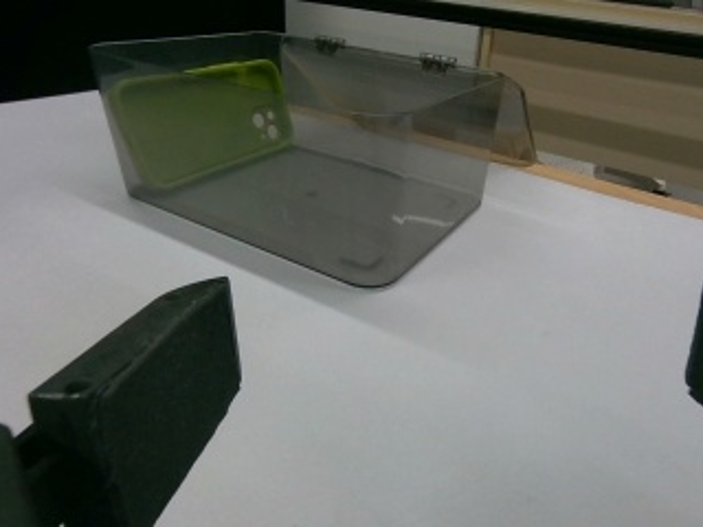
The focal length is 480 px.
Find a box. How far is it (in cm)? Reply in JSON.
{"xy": [313, 146], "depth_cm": 23.8}
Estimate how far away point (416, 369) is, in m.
0.220
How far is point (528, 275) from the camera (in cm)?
29.8
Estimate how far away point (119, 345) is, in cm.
6.5
